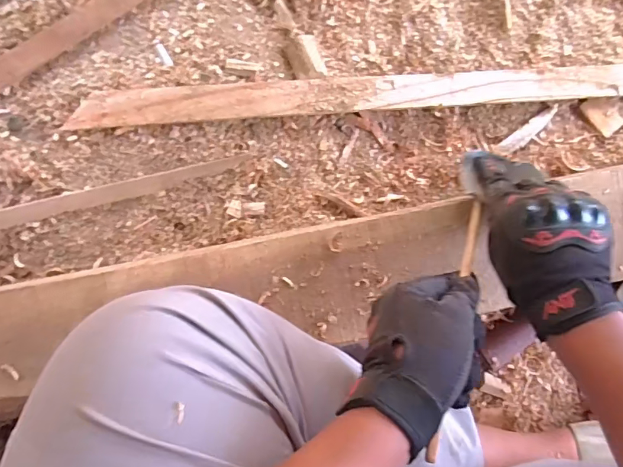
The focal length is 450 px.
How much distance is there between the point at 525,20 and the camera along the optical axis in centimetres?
52.3

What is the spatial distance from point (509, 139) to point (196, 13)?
37.7cm

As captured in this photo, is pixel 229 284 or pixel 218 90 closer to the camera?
pixel 229 284

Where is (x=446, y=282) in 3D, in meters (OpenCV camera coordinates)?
(0.112, 0.041, 0.368)

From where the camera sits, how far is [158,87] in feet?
1.560

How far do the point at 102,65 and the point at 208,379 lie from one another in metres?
0.348

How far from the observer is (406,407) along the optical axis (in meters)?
0.281

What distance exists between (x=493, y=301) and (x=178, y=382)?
31.6cm

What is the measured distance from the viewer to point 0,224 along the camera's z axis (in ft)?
1.551

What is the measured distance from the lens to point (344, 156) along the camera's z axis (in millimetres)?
514

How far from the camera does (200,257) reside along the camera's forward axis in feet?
1.407

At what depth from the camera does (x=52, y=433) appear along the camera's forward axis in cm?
28.7

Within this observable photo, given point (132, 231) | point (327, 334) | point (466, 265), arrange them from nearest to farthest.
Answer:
1. point (466, 265)
2. point (327, 334)
3. point (132, 231)

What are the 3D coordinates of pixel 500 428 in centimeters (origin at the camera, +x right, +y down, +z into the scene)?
(22.3, 23.0, 51.9)

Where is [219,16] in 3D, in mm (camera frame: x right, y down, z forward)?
(-98, -233, 498)

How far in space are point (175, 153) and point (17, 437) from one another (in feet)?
0.935

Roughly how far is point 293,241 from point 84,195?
0.717 feet

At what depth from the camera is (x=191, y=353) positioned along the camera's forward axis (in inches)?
12.06

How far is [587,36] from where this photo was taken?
0.529 metres

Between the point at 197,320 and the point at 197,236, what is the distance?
0.191 metres

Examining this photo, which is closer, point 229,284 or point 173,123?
point 229,284

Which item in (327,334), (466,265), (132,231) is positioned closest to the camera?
(466,265)
